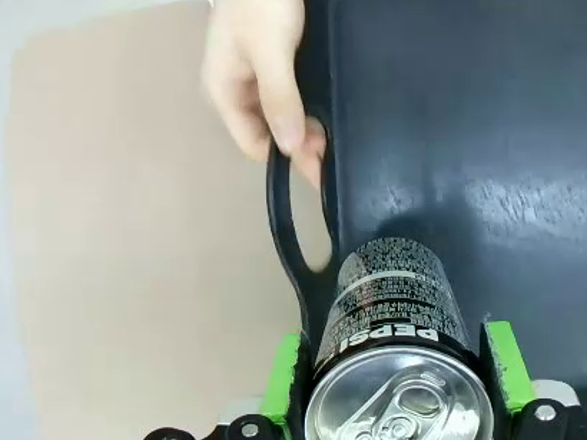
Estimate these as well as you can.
range to the flat black plastic tray at (586, 152):
26.5 centimeters
estimated 3D distance, the spot at (367, 390) to the black-and-blue aluminium Pepsi can at (393, 323):
2.1 centimeters
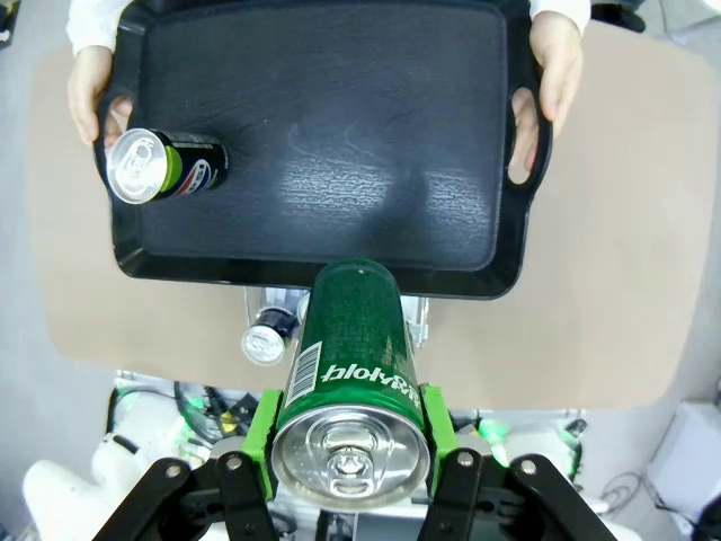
range to the green can at (352, 378):
11.3 centimeters
estimated 3D distance, the green can at (352, 378) to the spot at (113, 111):
37.7 centimeters
